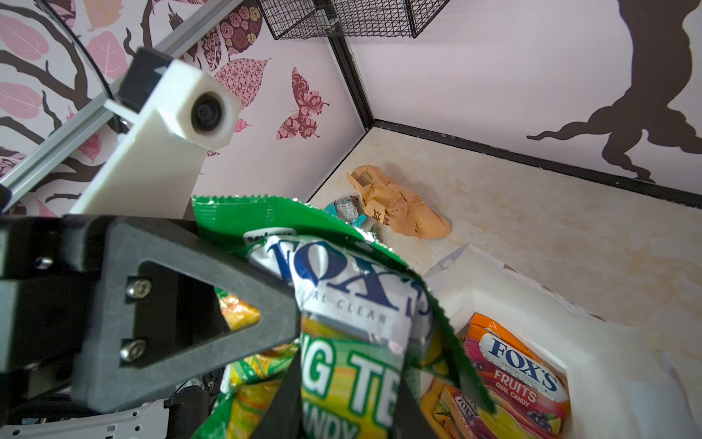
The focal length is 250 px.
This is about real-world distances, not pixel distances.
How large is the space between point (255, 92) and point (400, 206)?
429 mm

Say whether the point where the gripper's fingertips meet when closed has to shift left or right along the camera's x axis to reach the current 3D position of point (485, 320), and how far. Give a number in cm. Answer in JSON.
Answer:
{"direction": "right", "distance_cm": 21.0}

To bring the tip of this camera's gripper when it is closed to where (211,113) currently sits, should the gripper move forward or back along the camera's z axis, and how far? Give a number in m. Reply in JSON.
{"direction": "forward", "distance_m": 0.037}

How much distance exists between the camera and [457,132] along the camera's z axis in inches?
24.98

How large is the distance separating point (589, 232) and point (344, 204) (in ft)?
1.49

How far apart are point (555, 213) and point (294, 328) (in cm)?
53.5

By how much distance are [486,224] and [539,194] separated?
111 millimetres

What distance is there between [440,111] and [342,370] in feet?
2.20

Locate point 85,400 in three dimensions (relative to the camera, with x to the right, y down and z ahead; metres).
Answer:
(-0.094, 0.067, 0.091)

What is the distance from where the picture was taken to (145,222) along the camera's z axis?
97mm

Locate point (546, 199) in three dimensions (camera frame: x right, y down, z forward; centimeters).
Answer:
(38.4, -1.5, 45.9)

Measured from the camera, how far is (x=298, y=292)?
0.252 feet

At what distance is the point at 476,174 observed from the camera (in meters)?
0.55

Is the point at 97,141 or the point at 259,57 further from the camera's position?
the point at 259,57

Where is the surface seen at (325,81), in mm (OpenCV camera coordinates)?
(-45, -340, 704)

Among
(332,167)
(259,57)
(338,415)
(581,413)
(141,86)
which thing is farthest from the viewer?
(332,167)

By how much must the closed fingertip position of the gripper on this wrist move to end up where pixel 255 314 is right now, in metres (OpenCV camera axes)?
(-0.033, -0.011, 0.004)

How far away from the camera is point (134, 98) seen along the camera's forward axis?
0.379 ft

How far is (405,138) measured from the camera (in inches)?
27.76

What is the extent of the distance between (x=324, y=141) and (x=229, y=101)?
0.66 metres

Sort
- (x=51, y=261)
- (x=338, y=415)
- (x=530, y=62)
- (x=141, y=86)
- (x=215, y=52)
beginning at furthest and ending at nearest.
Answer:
(x=215, y=52), (x=530, y=62), (x=141, y=86), (x=51, y=261), (x=338, y=415)

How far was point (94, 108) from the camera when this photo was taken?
1.372 feet

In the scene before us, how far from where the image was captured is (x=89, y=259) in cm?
8.8

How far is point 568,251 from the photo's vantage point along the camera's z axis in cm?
40.2

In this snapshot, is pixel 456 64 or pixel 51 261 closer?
pixel 51 261

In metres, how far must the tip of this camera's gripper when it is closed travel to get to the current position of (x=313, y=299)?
0.03

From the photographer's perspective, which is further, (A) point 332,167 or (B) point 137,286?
(A) point 332,167
